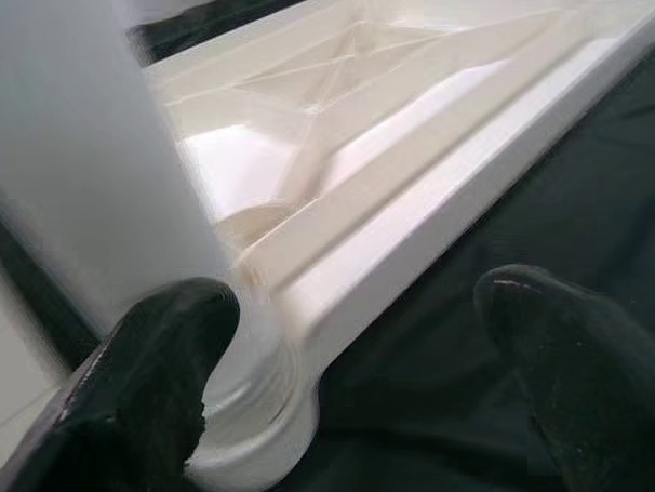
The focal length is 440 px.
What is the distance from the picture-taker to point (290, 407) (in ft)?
0.444

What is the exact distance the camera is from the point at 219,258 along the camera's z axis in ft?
0.325

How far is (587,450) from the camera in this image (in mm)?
70

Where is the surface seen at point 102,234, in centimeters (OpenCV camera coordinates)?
(-4.0, -0.2, 7.7)

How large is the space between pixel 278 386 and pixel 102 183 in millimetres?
80

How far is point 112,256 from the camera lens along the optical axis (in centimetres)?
8.0

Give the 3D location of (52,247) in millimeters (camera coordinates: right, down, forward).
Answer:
(-47, 0, 74)

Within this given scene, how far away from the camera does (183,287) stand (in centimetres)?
7.9

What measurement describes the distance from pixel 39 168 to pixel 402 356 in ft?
0.504

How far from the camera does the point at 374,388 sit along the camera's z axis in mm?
179

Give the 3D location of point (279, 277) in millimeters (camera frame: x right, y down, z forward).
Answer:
(-17, 11, 157)

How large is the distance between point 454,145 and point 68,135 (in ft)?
0.566

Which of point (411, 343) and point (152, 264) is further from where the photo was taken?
point (411, 343)

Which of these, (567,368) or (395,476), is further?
(395,476)

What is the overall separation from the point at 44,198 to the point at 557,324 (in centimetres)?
8.7

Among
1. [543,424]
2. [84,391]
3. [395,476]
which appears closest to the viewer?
[84,391]

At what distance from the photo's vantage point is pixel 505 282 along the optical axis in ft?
0.305

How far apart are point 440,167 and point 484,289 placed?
4.26 inches

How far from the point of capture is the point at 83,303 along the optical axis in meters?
0.082

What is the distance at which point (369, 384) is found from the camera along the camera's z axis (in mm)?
180

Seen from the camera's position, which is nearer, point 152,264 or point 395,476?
point 152,264

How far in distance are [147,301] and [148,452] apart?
0.024 metres

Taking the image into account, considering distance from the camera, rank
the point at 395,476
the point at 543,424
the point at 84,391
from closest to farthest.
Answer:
the point at 84,391 → the point at 543,424 → the point at 395,476
